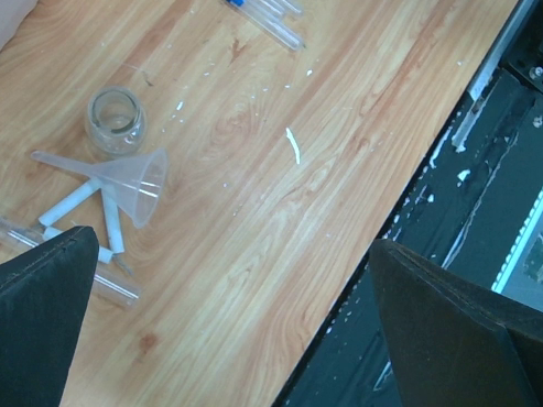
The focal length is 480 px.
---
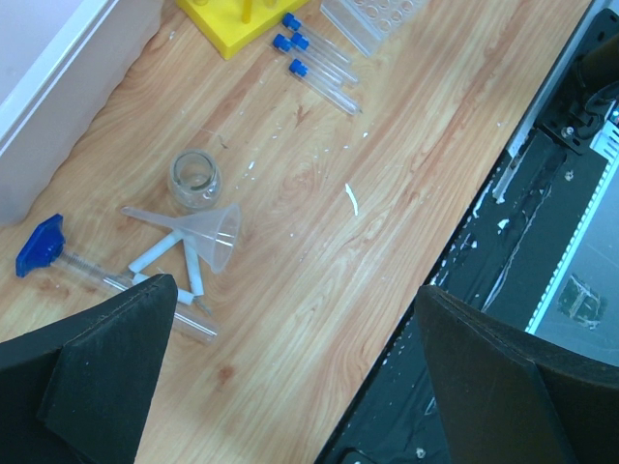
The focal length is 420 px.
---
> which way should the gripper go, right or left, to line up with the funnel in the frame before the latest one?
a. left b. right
a
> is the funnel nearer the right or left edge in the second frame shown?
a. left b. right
a
